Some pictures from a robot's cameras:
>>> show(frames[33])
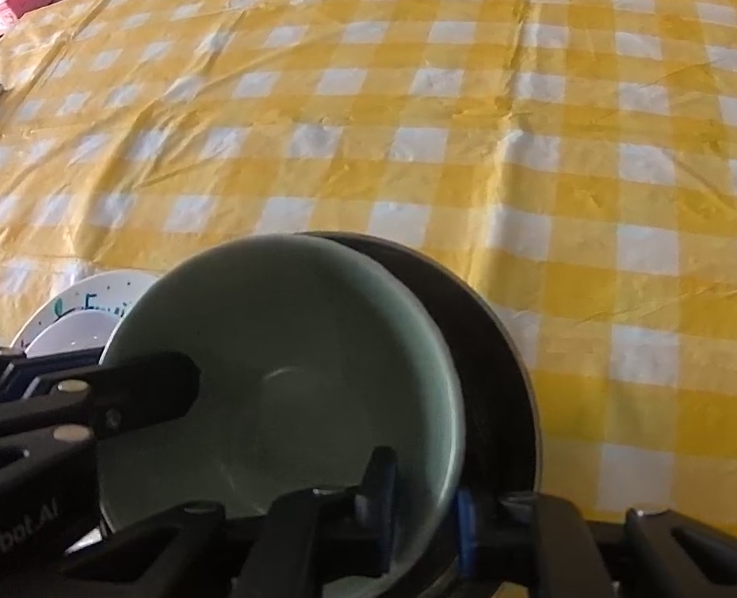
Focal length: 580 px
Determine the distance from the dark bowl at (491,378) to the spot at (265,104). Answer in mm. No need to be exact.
294 millimeters

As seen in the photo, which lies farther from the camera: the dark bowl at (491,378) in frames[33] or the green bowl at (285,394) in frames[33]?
the green bowl

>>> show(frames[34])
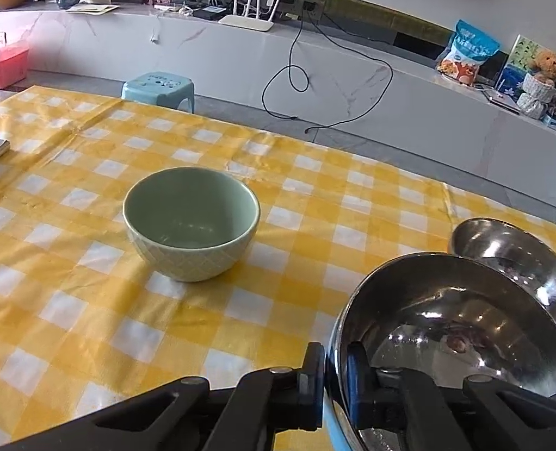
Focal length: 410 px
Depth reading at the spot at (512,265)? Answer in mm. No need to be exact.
294 millimeters

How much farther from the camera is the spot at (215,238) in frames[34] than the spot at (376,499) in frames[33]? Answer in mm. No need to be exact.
223 millimeters

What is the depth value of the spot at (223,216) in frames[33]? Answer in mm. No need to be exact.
328 millimeters

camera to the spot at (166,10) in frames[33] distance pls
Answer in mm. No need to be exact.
486 millimeters

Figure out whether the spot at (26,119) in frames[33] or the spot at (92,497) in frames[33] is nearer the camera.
the spot at (92,497) in frames[33]

